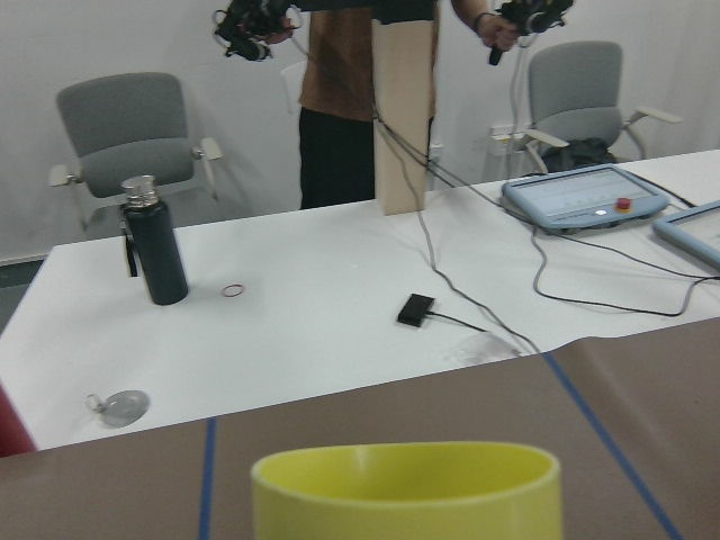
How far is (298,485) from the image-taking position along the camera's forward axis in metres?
0.157

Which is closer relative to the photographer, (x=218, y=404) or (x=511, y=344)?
(x=218, y=404)

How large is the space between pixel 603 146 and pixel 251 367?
6.097 feet

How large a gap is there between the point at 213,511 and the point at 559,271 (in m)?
0.724

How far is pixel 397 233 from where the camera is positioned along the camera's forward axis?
1105 mm

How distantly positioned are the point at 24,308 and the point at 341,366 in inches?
24.20

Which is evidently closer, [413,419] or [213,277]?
[413,419]

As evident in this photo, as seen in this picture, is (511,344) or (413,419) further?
(511,344)

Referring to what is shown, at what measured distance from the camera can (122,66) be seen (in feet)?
6.766

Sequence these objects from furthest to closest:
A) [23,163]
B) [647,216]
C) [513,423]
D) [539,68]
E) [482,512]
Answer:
1. [23,163]
2. [539,68]
3. [647,216]
4. [513,423]
5. [482,512]

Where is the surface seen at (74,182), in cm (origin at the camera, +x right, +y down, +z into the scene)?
(-107.2, -33.6, 195.9)

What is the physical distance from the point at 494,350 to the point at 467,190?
55.5cm

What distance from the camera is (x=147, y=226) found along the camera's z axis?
0.863m

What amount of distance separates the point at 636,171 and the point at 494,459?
51.69 inches

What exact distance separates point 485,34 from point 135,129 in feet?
4.749

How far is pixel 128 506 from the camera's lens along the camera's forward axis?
0.496 meters

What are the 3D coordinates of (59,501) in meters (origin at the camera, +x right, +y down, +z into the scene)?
(-0.292, 0.222, 0.504)

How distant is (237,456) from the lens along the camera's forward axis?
0.538m

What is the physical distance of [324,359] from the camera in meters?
0.801

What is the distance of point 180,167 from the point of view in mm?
2135

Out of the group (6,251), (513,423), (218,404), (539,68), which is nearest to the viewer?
(513,423)

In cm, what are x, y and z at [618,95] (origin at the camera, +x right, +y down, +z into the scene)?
(102.2, -70.2, 206.4)

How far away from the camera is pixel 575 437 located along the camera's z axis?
535 mm
